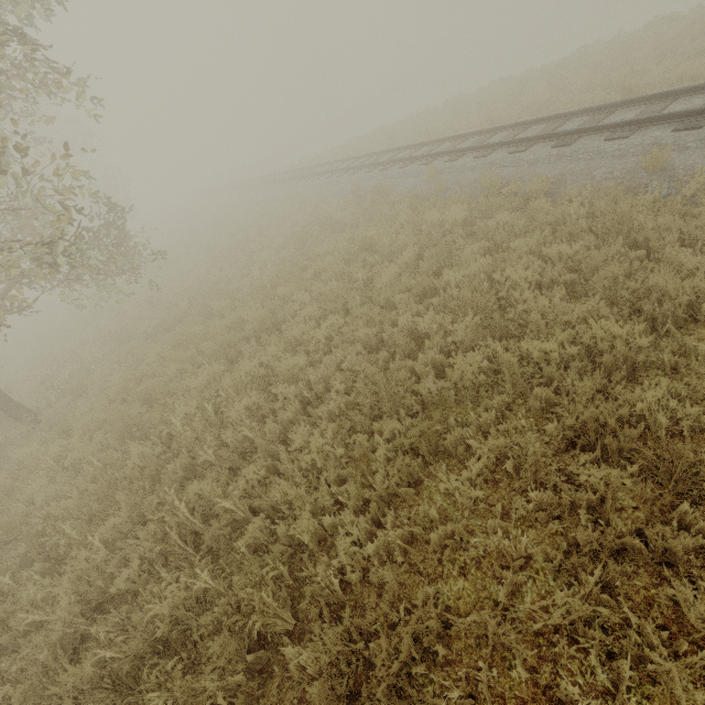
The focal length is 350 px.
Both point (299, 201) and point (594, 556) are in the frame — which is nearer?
point (594, 556)

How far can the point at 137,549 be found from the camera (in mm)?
4781

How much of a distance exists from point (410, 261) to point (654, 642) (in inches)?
275

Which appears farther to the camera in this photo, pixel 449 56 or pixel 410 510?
pixel 449 56

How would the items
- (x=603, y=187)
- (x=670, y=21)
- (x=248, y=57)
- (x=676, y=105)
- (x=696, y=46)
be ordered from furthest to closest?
(x=248, y=57) → (x=670, y=21) → (x=696, y=46) → (x=676, y=105) → (x=603, y=187)

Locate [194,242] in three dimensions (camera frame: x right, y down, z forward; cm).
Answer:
(-905, -627, 2017)

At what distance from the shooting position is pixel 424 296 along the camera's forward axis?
6.93 meters

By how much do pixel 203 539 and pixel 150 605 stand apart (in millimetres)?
828

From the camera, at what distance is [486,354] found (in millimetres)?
4957

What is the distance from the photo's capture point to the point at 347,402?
18.2 ft

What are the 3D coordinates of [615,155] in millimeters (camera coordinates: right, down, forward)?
(5555, -4157, 7453)

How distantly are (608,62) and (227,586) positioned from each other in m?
21.8

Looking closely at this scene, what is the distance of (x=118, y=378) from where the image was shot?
8.68 meters

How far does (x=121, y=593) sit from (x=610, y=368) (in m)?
6.88

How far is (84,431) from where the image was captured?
26.9 feet

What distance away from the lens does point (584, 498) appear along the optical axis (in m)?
3.21

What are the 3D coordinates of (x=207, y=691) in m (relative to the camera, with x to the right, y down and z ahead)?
(-1.20, 2.81, 2.92)

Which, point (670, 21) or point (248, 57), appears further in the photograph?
point (248, 57)

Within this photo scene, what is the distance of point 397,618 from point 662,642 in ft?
6.31

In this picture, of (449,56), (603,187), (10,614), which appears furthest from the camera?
(449,56)

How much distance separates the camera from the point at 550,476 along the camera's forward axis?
3393mm

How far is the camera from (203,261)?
16.1 m

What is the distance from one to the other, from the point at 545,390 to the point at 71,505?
714 centimetres
